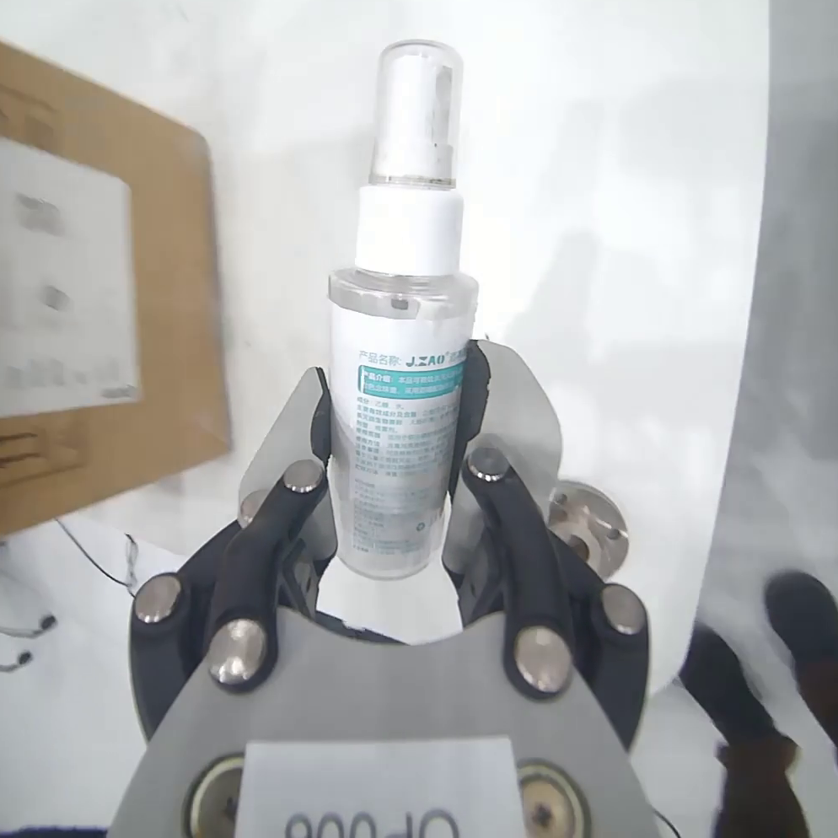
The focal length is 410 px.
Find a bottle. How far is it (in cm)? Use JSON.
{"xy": [402, 310], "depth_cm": 8.7}
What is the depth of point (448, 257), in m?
0.092
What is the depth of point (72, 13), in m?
0.325
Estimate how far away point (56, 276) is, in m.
0.200
